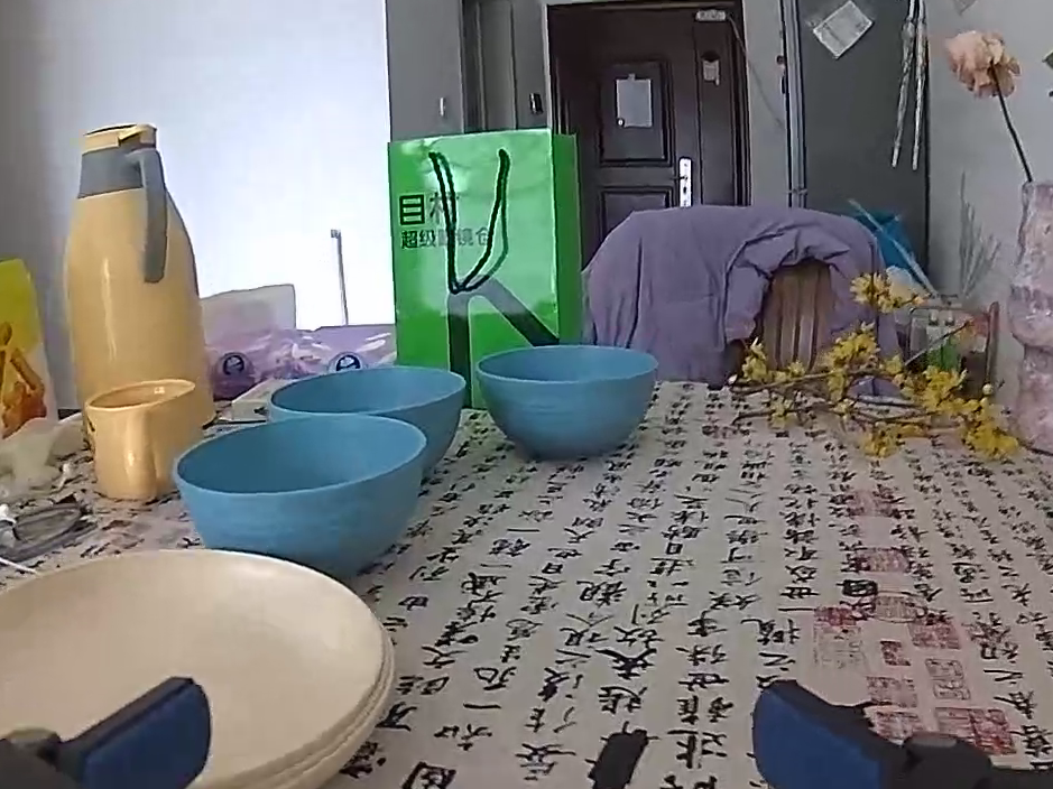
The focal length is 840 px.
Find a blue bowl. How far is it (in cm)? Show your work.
Pixel: (566, 401)
Edges: (485, 402), (649, 402)
Size in pixels = 649 - 485 = 164 px
True size ≈ 12.8 cm
Depth = focal length · true size / size in pixels = 840 · 12.8 / 164 = 65.6 cm
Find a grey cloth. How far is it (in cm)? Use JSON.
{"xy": [679, 279], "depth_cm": 137.5}
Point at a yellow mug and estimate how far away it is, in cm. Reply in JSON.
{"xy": [148, 421], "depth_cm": 59.6}
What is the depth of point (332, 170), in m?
3.025
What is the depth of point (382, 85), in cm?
285.0
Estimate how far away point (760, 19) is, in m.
4.177
